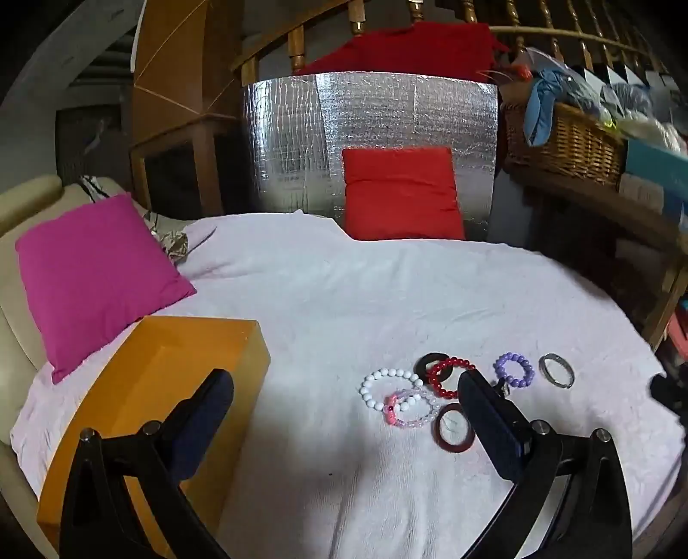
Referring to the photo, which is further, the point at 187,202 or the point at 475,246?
the point at 187,202

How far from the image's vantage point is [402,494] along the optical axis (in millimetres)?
175

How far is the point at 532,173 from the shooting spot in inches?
25.53

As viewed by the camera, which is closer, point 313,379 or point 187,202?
point 313,379

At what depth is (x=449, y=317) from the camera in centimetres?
38.3

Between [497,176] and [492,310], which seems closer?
[492,310]

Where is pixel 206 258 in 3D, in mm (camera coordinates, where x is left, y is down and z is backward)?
(343, -95, -598)

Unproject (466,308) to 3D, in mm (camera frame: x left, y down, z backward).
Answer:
(-204, 20, -403)

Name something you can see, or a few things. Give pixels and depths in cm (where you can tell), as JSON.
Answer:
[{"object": "silver foil panel", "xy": [292, 137], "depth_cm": 88.9}, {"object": "cream sofa", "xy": [26, 202]}, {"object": "orange box", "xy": [163, 378], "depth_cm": 28.7}, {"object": "pale pink towel", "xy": [327, 309], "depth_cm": 42.2}, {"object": "wicker basket", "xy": [563, 142]}, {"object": "magenta cushion", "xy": [94, 275]}]

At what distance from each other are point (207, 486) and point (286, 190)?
3.460ft

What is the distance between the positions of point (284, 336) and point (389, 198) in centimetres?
63.3

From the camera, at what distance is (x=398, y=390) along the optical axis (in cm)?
27.7

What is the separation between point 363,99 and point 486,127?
1.586ft

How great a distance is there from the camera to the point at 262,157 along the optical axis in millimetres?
938

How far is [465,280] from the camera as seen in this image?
485mm

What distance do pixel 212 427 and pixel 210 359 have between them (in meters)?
0.28

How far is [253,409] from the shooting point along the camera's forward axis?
263 millimetres

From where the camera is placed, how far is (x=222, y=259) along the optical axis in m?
0.60
